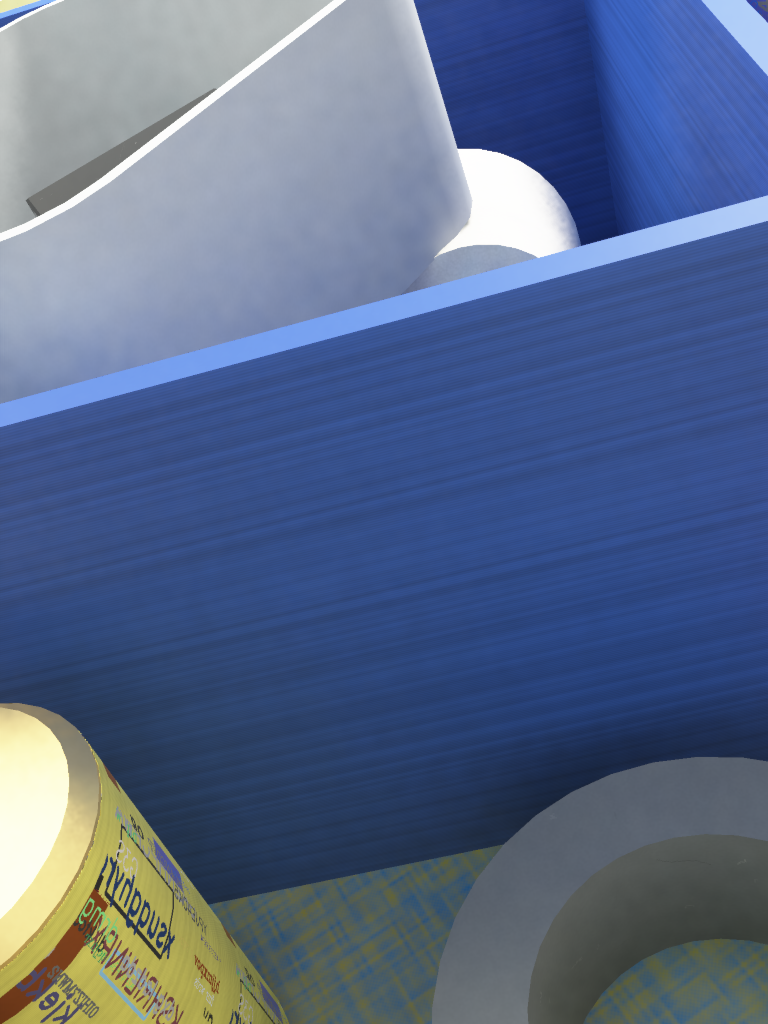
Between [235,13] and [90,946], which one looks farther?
[235,13]

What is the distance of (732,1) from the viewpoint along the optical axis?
261mm

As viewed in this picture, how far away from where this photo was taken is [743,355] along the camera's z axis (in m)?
0.208

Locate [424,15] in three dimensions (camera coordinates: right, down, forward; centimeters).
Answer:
(1.6, -19.7, 44.5)

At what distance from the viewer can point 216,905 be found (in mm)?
320

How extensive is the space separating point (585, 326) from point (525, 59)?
29.9 cm

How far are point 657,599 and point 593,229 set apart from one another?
30.2 cm

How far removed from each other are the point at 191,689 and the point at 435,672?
5.7 cm

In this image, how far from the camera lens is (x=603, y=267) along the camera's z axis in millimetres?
194

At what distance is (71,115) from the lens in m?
0.408

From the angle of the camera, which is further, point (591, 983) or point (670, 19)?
point (670, 19)

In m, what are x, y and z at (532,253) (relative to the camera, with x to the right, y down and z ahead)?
(0.043, -0.074, 0.322)

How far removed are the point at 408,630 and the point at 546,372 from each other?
0.237ft

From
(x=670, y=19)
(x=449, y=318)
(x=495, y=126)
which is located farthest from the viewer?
(x=495, y=126)

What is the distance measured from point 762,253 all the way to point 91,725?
0.591 ft

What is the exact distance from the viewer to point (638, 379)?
8.27 inches

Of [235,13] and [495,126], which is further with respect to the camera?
[495,126]

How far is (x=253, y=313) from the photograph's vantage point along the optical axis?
10.66 inches

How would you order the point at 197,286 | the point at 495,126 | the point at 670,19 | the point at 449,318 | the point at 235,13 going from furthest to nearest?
the point at 495,126 > the point at 235,13 > the point at 670,19 > the point at 197,286 > the point at 449,318

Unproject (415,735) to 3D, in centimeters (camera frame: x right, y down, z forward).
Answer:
(0.8, 5.5, 27.6)

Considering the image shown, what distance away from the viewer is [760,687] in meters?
0.272

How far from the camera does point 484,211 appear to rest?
1.130 feet

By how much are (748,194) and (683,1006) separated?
0.634ft
